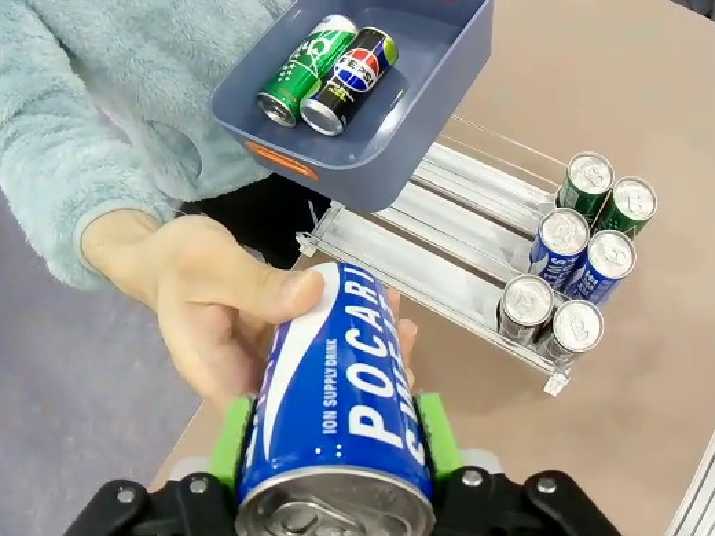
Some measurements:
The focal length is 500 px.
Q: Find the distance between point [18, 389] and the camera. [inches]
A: 66.3 in
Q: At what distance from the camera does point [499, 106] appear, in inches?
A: 27.2 in
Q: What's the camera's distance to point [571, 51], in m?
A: 0.705 m
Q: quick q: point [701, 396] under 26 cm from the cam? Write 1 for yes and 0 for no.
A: 0
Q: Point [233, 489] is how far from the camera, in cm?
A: 10.6 cm
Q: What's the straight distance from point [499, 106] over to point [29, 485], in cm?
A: 204.3 cm
